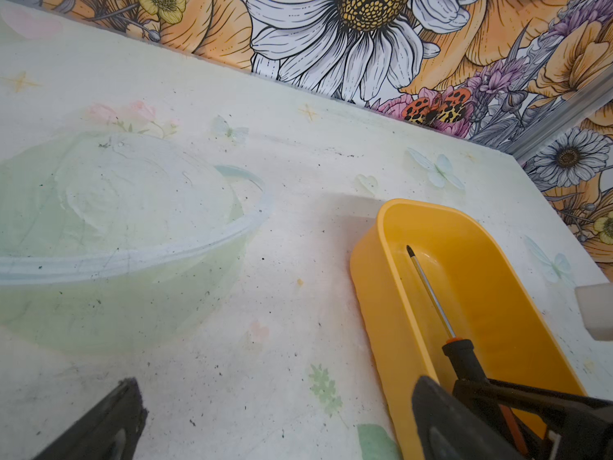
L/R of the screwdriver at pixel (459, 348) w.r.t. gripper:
right
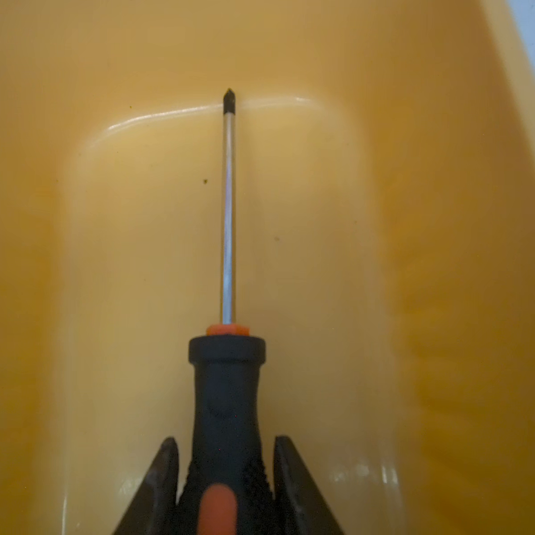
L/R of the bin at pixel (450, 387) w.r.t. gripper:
right
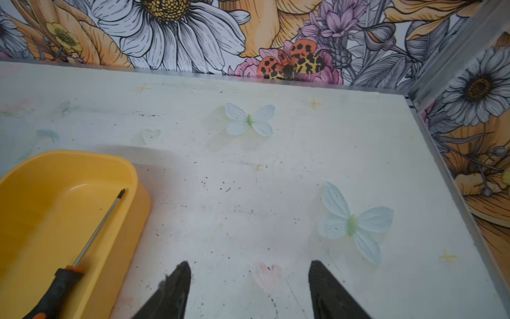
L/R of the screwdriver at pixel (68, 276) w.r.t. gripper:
left
